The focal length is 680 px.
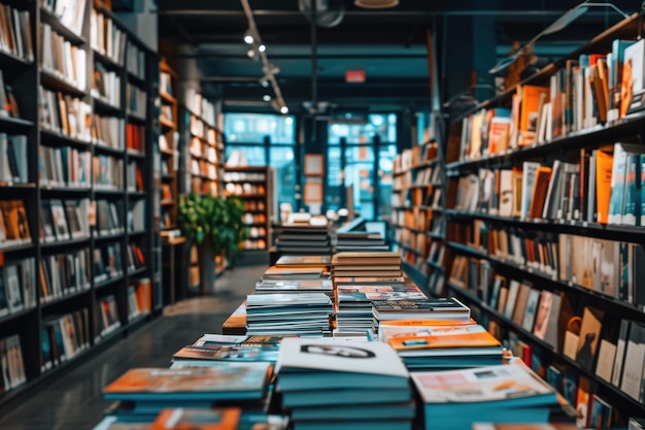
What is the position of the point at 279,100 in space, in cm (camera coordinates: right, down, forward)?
(-93, -250, 1495)

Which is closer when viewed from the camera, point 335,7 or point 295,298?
point 295,298

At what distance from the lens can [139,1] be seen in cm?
803

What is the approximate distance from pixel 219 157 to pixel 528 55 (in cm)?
1016

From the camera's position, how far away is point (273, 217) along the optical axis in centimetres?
1864

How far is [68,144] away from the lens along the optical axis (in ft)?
18.4

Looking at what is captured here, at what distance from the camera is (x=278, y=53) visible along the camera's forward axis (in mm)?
13914

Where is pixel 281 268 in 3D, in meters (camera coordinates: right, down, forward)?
(-0.19, 0.26, 3.27)

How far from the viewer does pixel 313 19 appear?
323 inches

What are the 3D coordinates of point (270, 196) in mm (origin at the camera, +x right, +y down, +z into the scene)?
(-1310, -467, 17219)

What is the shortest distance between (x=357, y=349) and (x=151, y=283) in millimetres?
6566

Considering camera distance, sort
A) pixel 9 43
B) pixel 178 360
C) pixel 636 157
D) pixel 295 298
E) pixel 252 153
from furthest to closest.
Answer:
pixel 252 153 > pixel 9 43 > pixel 636 157 > pixel 295 298 > pixel 178 360

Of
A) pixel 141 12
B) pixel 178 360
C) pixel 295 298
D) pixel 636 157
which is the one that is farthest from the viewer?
pixel 141 12

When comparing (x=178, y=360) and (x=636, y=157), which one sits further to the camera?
(x=636, y=157)

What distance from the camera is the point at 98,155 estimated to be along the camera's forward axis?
21.2 ft

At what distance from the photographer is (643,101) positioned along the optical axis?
112 inches

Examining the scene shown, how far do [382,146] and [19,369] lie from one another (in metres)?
17.2

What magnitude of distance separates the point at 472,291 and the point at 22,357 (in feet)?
12.8

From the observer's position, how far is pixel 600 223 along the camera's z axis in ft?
10.9

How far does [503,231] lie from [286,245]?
1.91 metres

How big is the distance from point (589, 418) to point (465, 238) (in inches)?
138

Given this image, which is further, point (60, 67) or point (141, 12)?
point (141, 12)

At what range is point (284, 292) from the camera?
2.48 m
